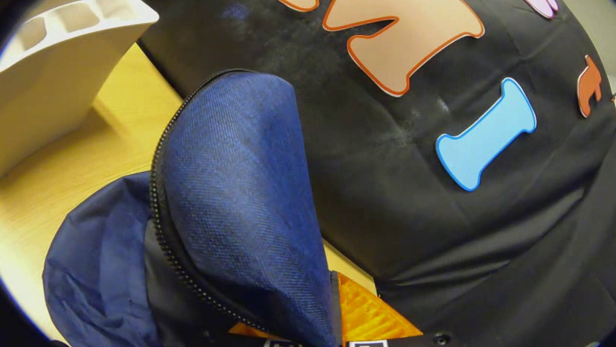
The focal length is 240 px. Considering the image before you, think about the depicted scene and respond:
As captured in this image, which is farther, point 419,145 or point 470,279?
point 470,279

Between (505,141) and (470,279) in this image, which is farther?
(470,279)

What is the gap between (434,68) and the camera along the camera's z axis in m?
0.350

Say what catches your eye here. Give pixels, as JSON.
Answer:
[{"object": "schoolbag", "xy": [239, 196]}]

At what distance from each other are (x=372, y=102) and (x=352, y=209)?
237mm

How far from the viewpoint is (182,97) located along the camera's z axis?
1.456 ft

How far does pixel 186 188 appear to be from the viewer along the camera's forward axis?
0.272ft

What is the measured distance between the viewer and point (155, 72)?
41.8 centimetres

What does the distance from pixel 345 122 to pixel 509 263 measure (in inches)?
26.34

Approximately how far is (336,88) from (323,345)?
1.328 feet

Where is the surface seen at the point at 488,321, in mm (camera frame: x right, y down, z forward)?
(500, 488, 397)

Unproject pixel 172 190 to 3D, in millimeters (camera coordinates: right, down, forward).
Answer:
(-54, 7, 84)

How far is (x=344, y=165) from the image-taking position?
43.4 centimetres

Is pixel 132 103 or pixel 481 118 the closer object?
pixel 132 103

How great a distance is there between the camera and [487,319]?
40.3 centimetres

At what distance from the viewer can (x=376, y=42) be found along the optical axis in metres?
0.345

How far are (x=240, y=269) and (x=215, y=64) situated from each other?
1.512ft

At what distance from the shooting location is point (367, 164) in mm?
427
